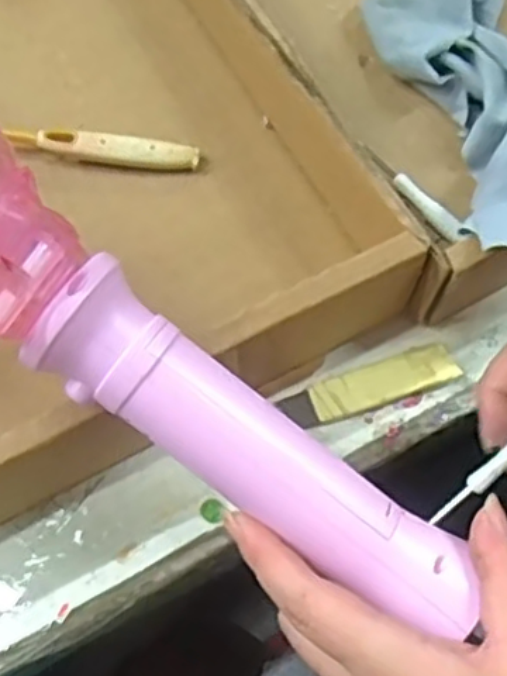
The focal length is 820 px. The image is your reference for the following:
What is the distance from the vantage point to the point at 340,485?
292 millimetres

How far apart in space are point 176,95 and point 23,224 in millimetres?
195

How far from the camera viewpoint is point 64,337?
275 mm

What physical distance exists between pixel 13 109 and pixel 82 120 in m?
0.036

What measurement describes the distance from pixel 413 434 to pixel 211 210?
14.5 centimetres

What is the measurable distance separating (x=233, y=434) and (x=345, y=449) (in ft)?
0.314

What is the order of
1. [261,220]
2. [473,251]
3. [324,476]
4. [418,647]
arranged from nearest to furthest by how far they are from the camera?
[418,647] < [324,476] < [473,251] < [261,220]

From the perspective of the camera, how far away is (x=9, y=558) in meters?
0.346

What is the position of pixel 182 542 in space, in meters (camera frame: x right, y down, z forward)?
(-0.031, 0.088, 0.348)

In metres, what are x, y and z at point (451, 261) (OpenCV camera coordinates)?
(0.080, -0.031, 0.342)

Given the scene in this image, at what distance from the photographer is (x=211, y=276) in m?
0.391

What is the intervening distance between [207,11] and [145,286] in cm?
16.1

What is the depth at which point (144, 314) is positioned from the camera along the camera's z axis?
293 millimetres

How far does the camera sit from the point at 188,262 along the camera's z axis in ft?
1.298

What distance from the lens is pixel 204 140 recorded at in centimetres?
42.1

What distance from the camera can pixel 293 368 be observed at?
0.374m

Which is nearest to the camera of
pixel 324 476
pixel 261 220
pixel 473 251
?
pixel 324 476

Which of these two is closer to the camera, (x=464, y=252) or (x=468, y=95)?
(x=464, y=252)

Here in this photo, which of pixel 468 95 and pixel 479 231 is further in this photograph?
pixel 468 95

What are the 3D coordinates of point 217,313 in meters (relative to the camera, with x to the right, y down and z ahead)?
(-0.017, -0.011, 0.383)

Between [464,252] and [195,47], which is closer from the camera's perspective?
[464,252]

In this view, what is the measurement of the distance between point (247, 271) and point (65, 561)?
15.6 cm

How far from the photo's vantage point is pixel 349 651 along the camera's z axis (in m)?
0.264
